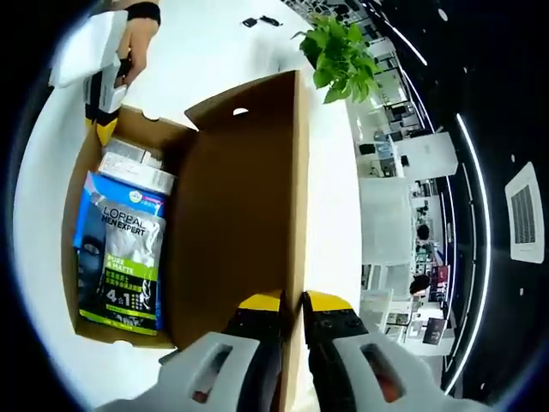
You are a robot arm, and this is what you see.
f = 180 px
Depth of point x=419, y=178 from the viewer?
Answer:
361.0 centimeters
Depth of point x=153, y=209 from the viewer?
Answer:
18.8 centimeters
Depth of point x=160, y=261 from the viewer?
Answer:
18.4 centimeters
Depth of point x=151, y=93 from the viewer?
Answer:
22.2 centimeters
